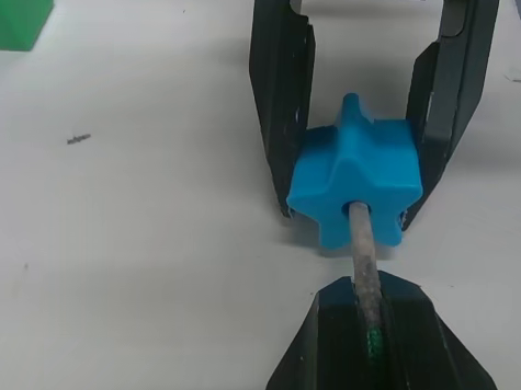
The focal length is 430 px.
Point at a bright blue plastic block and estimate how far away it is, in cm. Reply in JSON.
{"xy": [362, 159], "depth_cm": 10.3}
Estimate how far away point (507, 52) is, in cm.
17.5
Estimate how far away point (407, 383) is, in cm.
6.1
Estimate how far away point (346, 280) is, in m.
0.089
